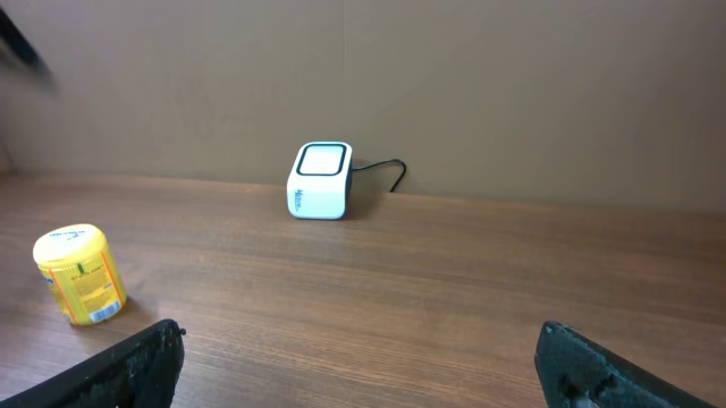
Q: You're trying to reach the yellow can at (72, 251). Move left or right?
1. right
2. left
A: 2.
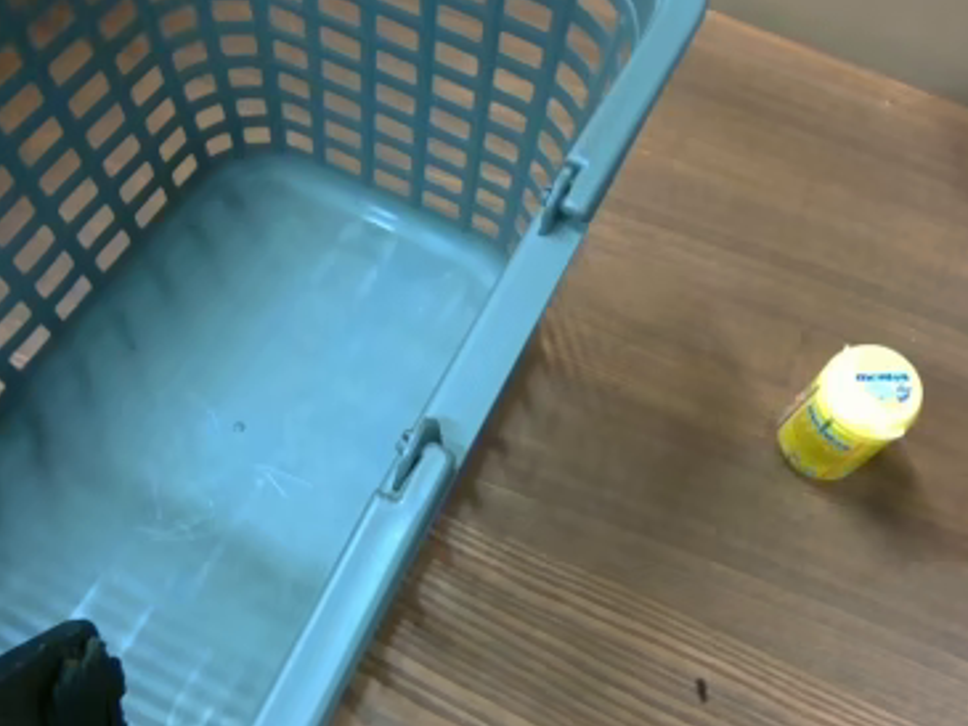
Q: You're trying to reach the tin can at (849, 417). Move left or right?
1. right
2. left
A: 1.
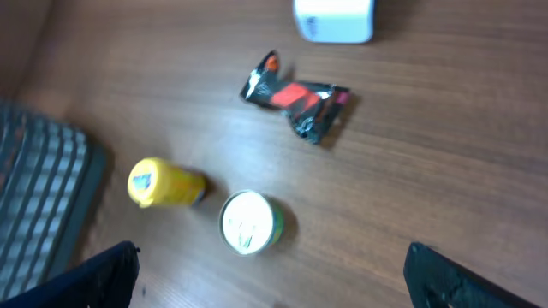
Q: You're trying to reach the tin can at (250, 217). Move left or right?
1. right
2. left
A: 2.
